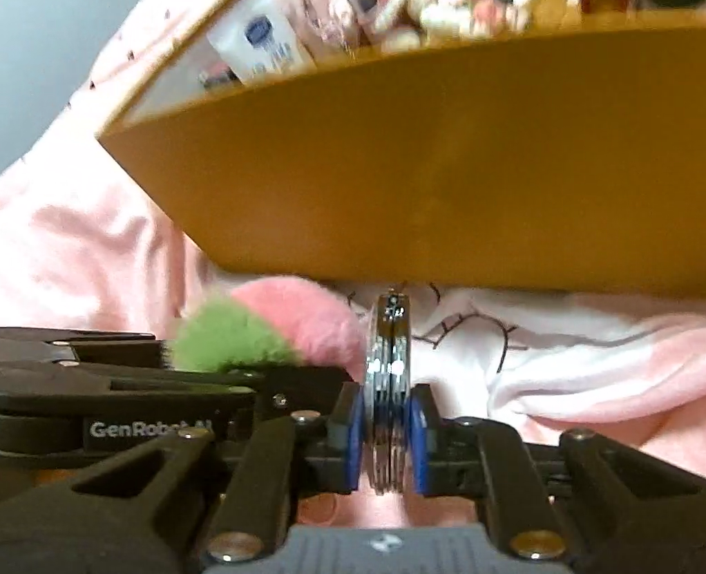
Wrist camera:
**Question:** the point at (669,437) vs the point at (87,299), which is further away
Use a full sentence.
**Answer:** Of the point at (669,437) and the point at (87,299), the one sitting further away is the point at (87,299).

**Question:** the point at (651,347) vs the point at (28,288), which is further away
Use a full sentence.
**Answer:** Of the point at (651,347) and the point at (28,288), the one sitting further away is the point at (28,288).

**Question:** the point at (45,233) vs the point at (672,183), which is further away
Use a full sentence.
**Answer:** Of the point at (45,233) and the point at (672,183), the one sitting further away is the point at (45,233).

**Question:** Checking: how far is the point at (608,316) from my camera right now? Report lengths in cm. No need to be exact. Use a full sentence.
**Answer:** The picture puts the point at (608,316) at a depth of 18 cm.

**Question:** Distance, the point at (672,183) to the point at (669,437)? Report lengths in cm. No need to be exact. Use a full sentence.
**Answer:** The actual distance between the point at (672,183) and the point at (669,437) is close to 9 cm.

